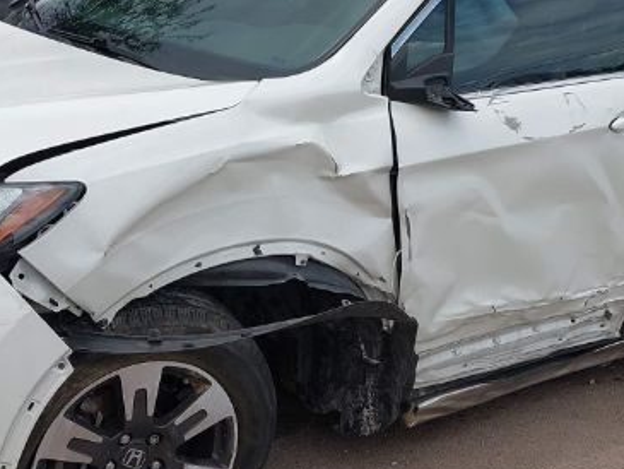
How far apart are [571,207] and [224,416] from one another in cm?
132

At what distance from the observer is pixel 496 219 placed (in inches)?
153

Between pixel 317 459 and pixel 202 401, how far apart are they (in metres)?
0.87

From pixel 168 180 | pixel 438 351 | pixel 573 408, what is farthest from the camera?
pixel 573 408

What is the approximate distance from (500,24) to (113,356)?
160 centimetres

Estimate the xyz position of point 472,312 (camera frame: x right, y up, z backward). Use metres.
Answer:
(0.48, -0.23, -3.94)

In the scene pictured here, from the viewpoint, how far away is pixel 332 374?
13.1ft

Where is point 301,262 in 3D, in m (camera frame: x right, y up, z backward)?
(-0.03, -0.08, -3.52)

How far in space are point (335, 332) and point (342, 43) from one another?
2.78 feet

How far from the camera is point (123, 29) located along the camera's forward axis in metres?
4.05

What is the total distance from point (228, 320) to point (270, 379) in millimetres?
251

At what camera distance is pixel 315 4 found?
12.7 feet

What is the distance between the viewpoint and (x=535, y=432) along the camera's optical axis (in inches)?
178

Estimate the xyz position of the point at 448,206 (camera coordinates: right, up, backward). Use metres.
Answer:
(0.39, 0.08, -3.77)

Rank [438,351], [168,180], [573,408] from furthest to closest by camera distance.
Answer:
[573,408], [438,351], [168,180]

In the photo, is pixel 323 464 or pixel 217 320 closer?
pixel 217 320

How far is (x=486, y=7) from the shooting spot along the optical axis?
3943mm

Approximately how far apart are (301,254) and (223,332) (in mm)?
307

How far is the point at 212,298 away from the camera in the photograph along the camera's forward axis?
3.54m

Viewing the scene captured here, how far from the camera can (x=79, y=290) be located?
121 inches

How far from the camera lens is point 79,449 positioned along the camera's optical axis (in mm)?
3272

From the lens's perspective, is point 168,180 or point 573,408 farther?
point 573,408

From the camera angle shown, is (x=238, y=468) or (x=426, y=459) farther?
(x=426, y=459)
